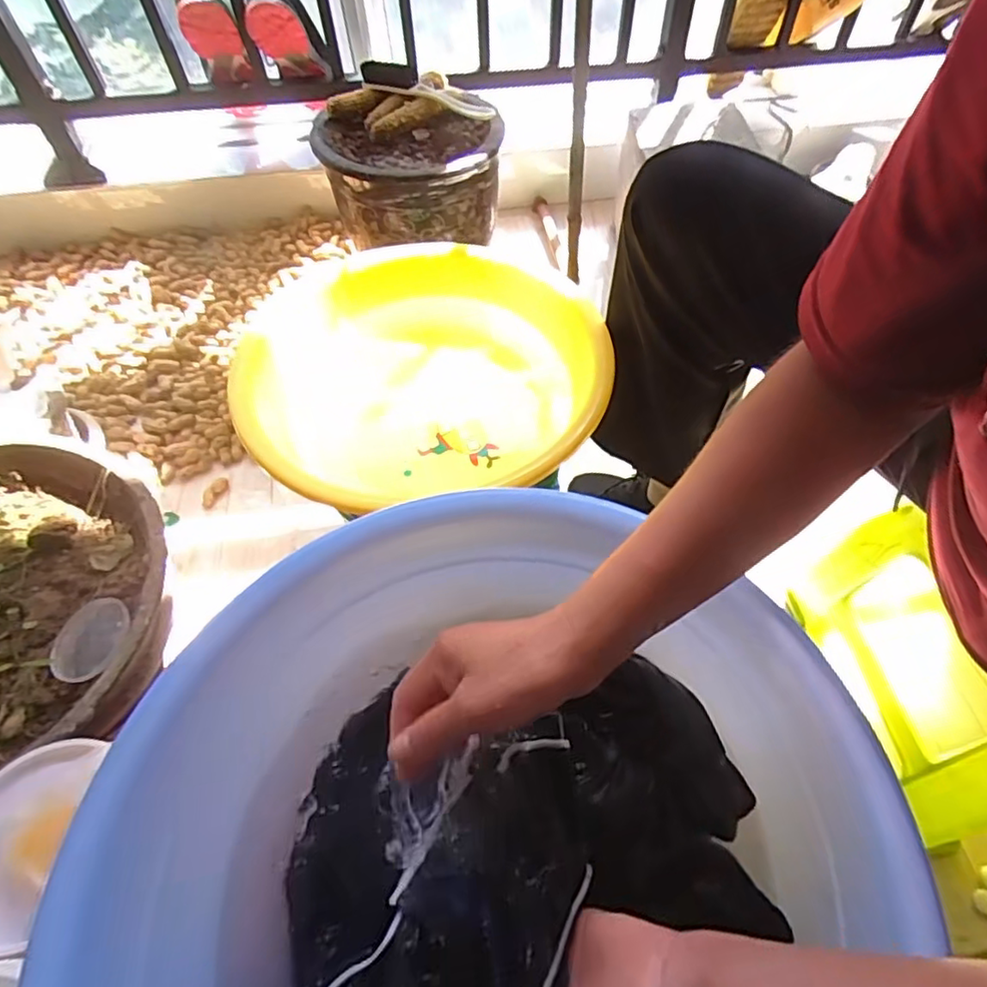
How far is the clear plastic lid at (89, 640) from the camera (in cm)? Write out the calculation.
Opposite edges: (116, 598), (63, 682)
Real size ≈ 8.9 cm
Size in pixels = sqrt((116 - 63)^2 + (682 - 598)^2) = 99 px
Focal length ≈ 620 px
Depth = focal length * real size / size in pixels = 620 * 8.9 / 99 = 55.7 cm
